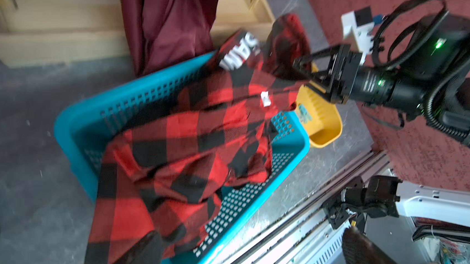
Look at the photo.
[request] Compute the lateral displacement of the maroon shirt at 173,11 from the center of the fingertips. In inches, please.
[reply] Left 4.8 in
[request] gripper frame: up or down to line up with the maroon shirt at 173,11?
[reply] Up
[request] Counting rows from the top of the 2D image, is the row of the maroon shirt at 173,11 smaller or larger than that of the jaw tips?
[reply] Smaller
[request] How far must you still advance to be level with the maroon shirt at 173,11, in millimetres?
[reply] 271 mm
